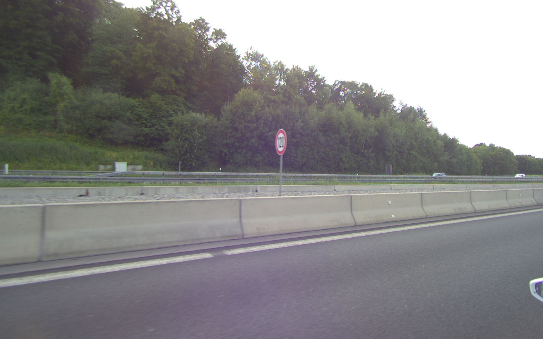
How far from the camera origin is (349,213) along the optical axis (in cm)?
805

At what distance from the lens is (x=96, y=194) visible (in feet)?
22.4

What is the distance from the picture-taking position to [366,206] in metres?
8.48

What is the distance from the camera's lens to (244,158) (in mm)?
42521

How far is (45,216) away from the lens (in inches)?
180

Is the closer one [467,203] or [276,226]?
[276,226]

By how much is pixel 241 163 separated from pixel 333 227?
35830 millimetres

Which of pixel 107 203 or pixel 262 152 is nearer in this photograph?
pixel 107 203

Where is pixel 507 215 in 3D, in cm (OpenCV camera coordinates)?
(844, 153, 1003)

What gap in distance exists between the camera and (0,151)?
27.7m

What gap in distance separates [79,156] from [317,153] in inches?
1372

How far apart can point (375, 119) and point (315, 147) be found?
15610 millimetres

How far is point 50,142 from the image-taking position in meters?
30.7

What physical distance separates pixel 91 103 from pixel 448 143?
274 feet

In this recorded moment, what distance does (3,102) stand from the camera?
34493 millimetres

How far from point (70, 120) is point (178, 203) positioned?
40.6 meters

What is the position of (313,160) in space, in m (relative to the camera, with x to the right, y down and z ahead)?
(7.06, -1.91, 49.46)

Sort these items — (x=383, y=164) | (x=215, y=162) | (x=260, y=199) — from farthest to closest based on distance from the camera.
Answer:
(x=383, y=164) → (x=215, y=162) → (x=260, y=199)

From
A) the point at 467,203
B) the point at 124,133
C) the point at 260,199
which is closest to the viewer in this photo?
the point at 260,199

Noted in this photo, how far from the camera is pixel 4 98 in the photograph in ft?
118

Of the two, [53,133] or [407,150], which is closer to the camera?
[53,133]

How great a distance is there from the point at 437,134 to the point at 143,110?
73.8m

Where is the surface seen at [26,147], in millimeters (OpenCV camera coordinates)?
(-26023, -2469, 29269)
